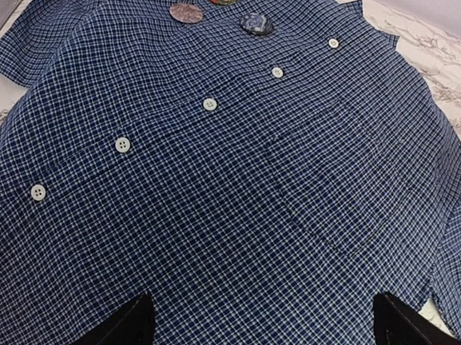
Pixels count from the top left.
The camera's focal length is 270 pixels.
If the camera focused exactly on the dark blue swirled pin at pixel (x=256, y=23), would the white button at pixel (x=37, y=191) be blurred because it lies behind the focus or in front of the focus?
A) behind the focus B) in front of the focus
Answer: B)
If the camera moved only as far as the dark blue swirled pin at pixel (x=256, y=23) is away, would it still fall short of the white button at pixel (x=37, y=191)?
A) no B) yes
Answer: A)
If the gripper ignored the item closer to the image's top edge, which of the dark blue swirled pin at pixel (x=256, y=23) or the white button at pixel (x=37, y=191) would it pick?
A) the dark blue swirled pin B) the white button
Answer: B)
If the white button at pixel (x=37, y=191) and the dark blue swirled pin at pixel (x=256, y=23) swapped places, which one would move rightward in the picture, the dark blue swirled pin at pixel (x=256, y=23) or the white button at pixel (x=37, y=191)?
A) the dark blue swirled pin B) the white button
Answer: B)
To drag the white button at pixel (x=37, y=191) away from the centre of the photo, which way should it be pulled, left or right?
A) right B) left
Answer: B)
